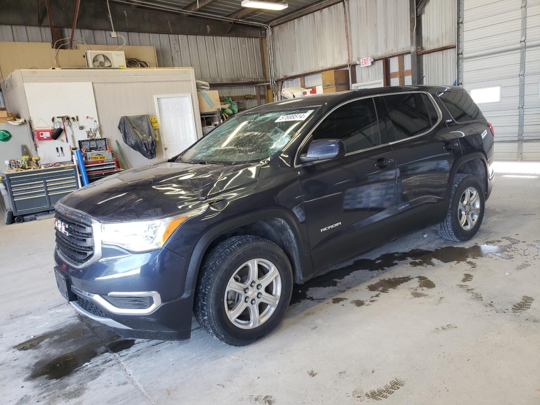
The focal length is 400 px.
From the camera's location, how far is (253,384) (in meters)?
2.16

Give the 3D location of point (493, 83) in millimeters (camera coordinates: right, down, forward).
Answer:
(5394, -2878, 9547)

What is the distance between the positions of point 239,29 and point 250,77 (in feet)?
5.67

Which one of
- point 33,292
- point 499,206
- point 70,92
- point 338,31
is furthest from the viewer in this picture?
point 338,31

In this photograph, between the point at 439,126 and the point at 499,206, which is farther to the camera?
the point at 499,206

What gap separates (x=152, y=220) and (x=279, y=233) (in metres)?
0.89

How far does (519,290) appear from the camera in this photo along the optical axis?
2.94 meters

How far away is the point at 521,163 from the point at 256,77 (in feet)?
31.5

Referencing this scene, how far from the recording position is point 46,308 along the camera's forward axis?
3420 millimetres

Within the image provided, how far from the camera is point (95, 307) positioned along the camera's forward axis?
2305 millimetres

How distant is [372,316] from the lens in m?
2.75

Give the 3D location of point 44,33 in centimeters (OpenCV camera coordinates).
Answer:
(-608, -456, 1068)

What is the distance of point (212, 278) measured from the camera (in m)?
2.25

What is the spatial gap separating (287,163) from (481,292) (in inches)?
69.8

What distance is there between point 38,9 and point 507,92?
469 inches

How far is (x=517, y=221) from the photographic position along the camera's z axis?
459cm

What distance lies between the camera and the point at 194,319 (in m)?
3.00

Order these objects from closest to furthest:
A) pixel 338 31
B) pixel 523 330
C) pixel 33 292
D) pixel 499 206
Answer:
pixel 523 330, pixel 33 292, pixel 499 206, pixel 338 31

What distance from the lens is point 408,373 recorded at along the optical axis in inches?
83.7

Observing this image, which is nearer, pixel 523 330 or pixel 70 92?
pixel 523 330

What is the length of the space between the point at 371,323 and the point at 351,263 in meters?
1.15

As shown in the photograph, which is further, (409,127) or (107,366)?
(409,127)

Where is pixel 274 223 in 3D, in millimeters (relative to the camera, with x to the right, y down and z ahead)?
(29, 140, 2605)
